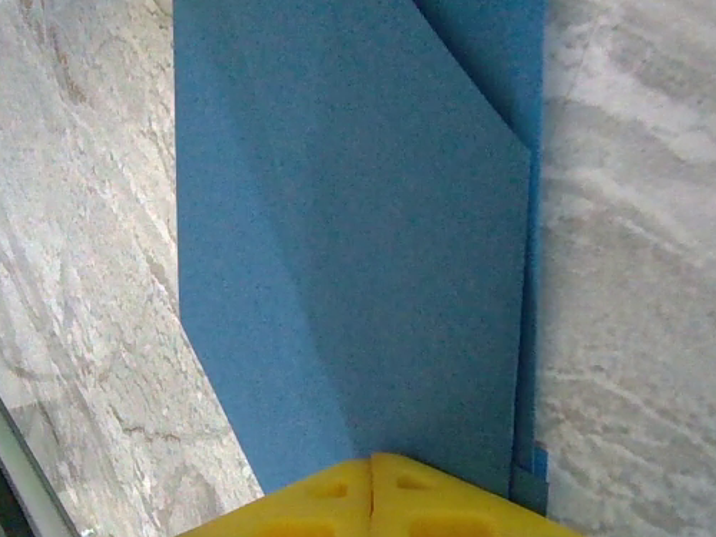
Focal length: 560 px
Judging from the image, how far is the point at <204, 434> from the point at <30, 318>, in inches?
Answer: Approx. 5.5 inches
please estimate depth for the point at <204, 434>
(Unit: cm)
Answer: Approx. 13.9 centimeters
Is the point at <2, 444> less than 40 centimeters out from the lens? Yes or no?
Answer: Yes
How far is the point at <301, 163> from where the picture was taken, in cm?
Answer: Approx. 9.8 centimeters
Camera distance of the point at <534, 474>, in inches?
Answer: Approx. 3.0 inches
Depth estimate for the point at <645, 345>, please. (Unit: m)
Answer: Approx. 0.064 meters
